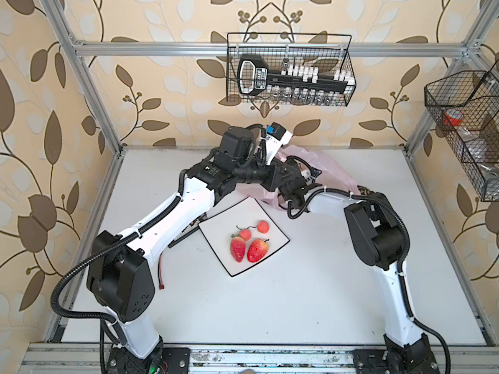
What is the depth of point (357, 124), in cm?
117.9
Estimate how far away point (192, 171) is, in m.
0.597
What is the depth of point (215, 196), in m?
0.588
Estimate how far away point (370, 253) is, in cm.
59.3
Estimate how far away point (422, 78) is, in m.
1.023
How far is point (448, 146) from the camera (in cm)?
80.8
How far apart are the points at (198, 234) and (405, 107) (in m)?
0.859
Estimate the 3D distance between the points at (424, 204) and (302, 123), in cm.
51.1
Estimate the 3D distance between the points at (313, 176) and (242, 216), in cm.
26.4
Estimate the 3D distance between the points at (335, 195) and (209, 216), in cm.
45.9
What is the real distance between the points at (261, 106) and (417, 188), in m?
0.635
